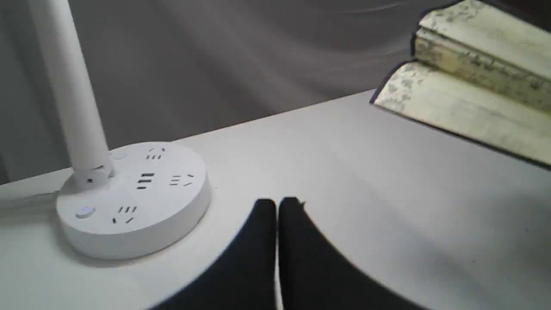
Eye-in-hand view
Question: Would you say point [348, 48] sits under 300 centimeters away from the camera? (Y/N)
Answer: Y.

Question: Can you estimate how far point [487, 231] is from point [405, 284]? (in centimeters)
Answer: About 10.3 centimeters.

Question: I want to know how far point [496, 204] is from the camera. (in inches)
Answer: Somewhere near 15.2 inches.

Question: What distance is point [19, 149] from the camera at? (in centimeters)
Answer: Roughly 112.0 centimeters.

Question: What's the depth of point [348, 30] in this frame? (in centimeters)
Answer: Estimated at 144.5 centimeters.

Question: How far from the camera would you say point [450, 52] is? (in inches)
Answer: I'd say 10.8 inches.

